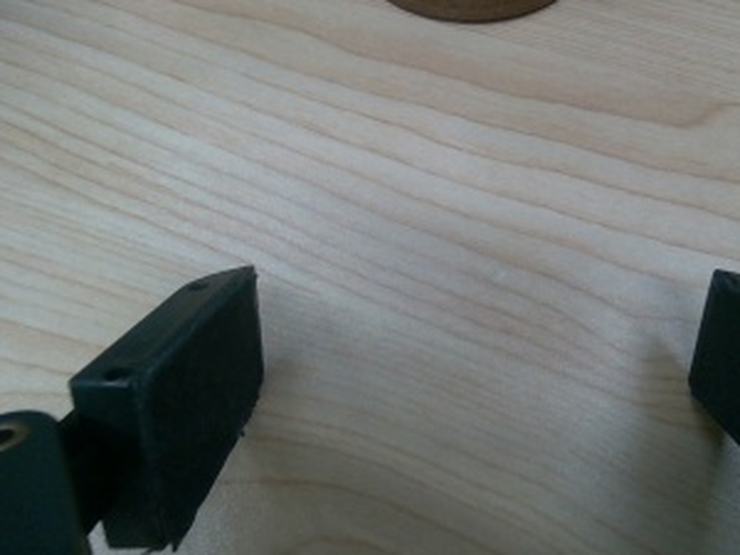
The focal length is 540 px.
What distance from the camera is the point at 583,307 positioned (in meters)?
0.105

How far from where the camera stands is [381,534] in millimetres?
90

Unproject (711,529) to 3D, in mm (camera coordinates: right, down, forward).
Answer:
(57, 42, 84)

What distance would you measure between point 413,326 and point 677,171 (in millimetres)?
72

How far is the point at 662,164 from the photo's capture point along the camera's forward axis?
0.389 ft

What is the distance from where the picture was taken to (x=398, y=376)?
0.103 metres

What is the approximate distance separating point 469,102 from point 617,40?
0.047 meters

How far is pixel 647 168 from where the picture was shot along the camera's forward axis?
0.389 ft

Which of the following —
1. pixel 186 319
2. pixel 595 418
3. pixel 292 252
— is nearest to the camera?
pixel 186 319

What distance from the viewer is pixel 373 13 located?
5.96 inches

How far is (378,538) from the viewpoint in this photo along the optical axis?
3.55 inches

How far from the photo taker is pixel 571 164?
0.121 m

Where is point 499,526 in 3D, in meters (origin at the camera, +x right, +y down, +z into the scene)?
(0.022, 0.042, 0.089)

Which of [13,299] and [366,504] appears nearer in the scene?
[366,504]

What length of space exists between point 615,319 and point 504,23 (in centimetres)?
9.0

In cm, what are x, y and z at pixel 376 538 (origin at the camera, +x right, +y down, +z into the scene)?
(0.1, 4.4, 9.0)

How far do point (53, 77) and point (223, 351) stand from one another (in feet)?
0.375

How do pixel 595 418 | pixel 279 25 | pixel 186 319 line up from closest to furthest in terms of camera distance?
pixel 186 319 < pixel 595 418 < pixel 279 25

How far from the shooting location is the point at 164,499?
2.56 inches

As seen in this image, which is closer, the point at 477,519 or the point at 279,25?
the point at 477,519

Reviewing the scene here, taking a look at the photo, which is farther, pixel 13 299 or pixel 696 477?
pixel 13 299

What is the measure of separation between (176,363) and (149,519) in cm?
1.8

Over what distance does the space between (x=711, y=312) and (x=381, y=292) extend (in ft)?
0.198
